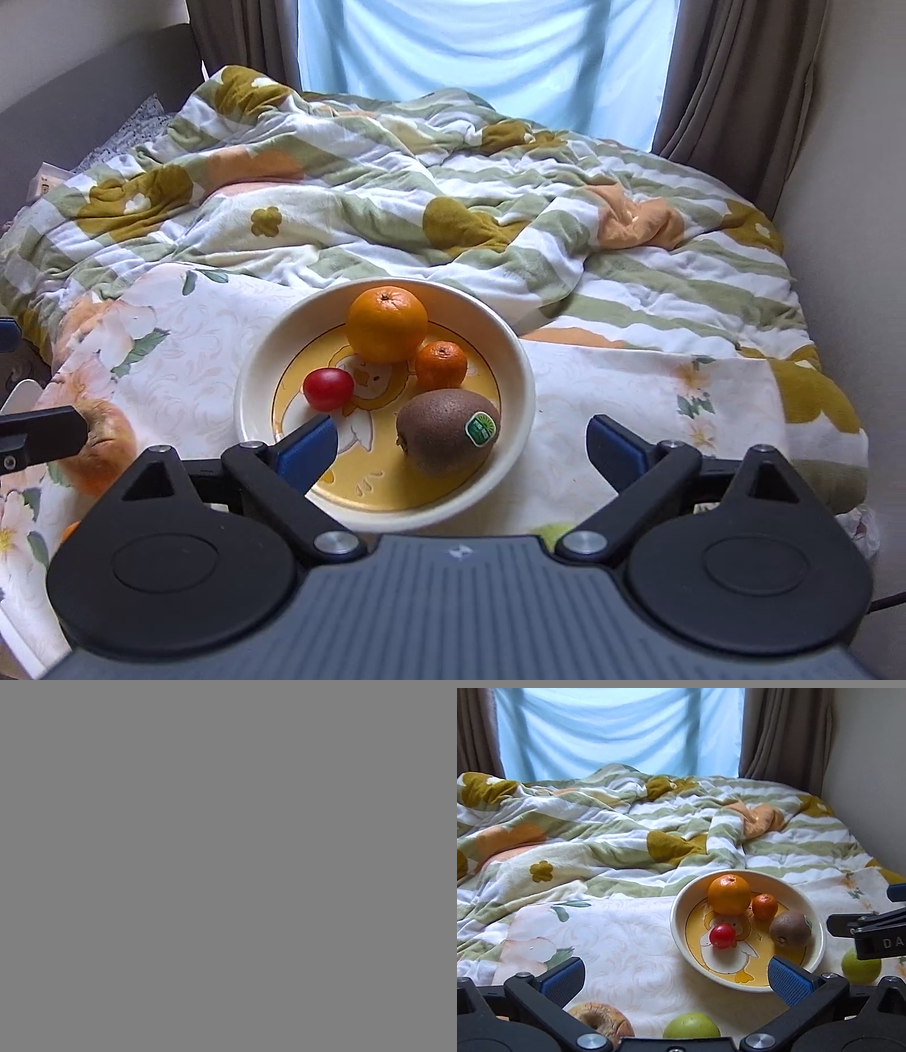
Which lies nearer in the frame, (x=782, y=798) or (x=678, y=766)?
(x=782, y=798)

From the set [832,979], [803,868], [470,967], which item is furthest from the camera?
[803,868]

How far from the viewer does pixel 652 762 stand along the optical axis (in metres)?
1.448

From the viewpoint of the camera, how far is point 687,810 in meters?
1.002

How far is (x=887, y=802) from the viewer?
0.875 metres

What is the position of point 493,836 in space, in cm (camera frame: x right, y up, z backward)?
(-57.6, 11.4, -73.7)

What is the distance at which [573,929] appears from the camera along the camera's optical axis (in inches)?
13.96

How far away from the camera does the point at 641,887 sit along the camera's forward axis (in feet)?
2.259

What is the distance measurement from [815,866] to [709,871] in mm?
347

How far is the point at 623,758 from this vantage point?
4.619 ft

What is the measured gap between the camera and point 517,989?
7.8cm

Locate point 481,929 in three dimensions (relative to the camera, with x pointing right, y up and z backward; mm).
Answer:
(-490, -134, -563)

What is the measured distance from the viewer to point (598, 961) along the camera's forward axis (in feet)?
1.040

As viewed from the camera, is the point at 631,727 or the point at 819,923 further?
the point at 631,727

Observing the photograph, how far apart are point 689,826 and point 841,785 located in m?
0.818

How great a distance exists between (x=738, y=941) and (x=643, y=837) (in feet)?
1.627

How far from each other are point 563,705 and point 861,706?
4.542 ft

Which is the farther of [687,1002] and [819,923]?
[819,923]

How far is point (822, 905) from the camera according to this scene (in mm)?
405

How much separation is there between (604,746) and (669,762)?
35.6 cm

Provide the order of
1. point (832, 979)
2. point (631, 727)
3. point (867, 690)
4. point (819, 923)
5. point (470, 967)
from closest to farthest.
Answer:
point (832, 979) < point (819, 923) < point (470, 967) < point (867, 690) < point (631, 727)

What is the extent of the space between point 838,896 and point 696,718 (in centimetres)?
124.8

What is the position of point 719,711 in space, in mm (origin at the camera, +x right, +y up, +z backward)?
(199, 839, -1325)
